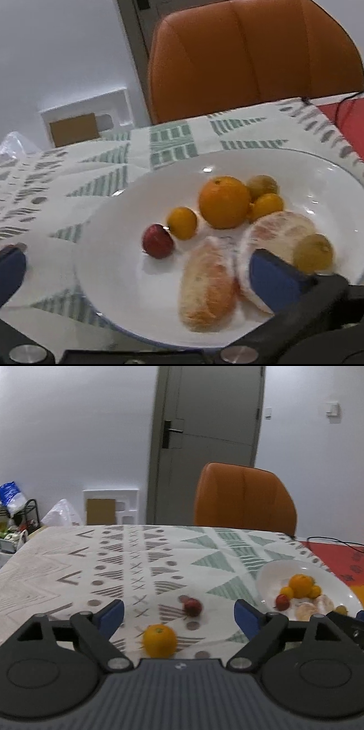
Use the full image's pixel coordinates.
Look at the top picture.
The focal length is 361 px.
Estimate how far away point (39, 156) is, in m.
0.569
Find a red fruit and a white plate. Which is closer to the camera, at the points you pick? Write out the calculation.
Red fruit: pixel (157, 240), depth ≈ 26.1 cm
White plate: pixel (344, 184), depth ≈ 22.9 cm
Compare the depths: 22.9 < 26.1
Closer: white plate
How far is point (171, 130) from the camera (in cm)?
51.0
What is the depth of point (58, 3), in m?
1.589
